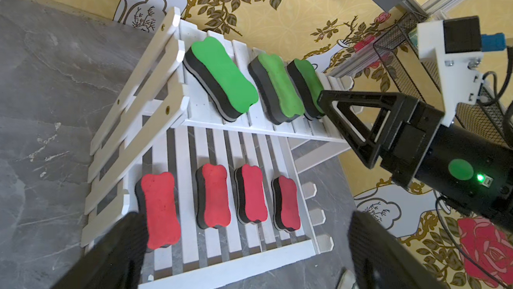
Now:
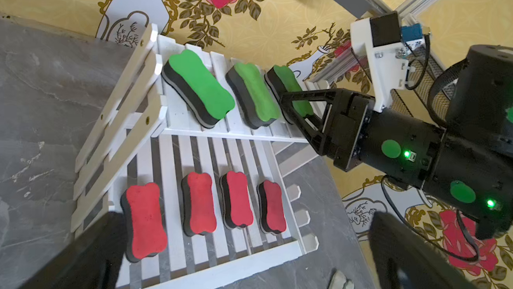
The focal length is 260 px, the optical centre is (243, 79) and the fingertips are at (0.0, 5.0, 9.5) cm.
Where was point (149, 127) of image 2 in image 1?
[169, 117]
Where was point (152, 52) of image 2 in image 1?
[174, 38]
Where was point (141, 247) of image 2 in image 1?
[154, 237]
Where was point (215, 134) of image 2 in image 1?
[237, 128]
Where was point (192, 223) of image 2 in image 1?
[206, 216]
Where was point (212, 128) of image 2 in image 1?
[233, 122]
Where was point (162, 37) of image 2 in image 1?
[184, 23]
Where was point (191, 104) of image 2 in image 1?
[212, 95]
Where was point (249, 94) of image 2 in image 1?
[273, 87]
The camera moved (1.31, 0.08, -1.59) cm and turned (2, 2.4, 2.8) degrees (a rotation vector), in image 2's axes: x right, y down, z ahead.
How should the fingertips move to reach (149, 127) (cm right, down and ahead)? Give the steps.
Same point in image 1: (169, 117)
Lens distortion: small
Without the rotation = (169, 117) rotated by (-2, -2.4, -2.8) degrees = (159, 131)
Parallax in x = 159 - 149 = 10 px
Pixels from centre = 159 - 243 = -84 px
Depth = (focal length × move right - pixels from centre × move ahead) / parallax = (260 × 1.31 - (-84) × (-1.59)) / 10 = (340.6 - 133.56) / 10 = 207.04 / 10 = 20.7 cm
Right of the camera ≈ -7.6 cm
Down from the camera ≈ 3.6 cm
From the fingertips = (right, down, depth) - fingertips = (-7.6, 3.6, 20.7) - (0.0, 5.0, 9.5) = (-7.6, -1.4, 11.2) cm
Between the fingers? no
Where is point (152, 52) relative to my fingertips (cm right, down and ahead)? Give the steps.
Same point in image 1: (174, 38)
Lens distortion: small
Without the rotation = (174, 38) rotated by (-2, -2.4, -2.8) degrees = (161, 51)
Parallax in x = 161 - 152 = 9 px, too small to triangulate
Estimated depth ≈ 24.7 cm
Right of the camera ≈ -8.7 cm
Down from the camera ≈ -2.4 cm
From the fingertips = (right, down, depth) - fingertips = (-8.7, -2.4, 24.7) - (0.0, 5.0, 9.5) = (-8.7, -7.4, 15.2) cm
Between the fingers? no
